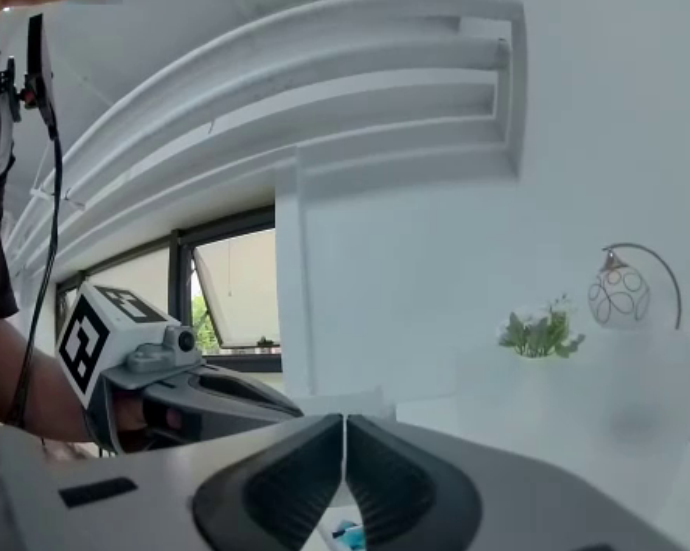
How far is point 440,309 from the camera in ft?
2.659

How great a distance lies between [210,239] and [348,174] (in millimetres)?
975

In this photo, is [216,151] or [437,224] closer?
[437,224]

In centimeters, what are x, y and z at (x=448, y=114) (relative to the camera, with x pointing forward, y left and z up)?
(93.6, -46.7, 74.8)

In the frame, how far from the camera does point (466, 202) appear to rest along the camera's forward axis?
85.7 centimetres

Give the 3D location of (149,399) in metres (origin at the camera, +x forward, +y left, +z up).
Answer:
(0.102, 0.116, -0.070)

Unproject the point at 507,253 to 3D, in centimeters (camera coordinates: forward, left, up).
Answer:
(79.5, -61.3, 9.5)

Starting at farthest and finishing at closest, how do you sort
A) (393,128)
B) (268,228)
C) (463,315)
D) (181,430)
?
(268,228) > (393,128) > (463,315) > (181,430)

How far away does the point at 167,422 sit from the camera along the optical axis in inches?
4.07

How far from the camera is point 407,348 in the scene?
2.650 feet

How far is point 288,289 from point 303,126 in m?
0.779

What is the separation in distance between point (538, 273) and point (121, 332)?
1.094 metres

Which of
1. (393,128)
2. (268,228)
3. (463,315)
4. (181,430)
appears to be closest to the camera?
(181,430)

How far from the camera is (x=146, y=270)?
1544mm

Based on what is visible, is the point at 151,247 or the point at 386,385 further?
the point at 151,247

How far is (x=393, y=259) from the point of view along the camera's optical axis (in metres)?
0.873

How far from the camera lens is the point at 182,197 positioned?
1113 mm

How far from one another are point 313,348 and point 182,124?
3.754ft

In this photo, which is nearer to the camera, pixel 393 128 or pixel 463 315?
pixel 463 315

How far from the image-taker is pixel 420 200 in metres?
0.893

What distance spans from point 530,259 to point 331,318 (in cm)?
80.4

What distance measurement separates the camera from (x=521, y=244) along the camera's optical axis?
31.08 inches

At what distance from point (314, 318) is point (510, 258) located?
0.788 meters
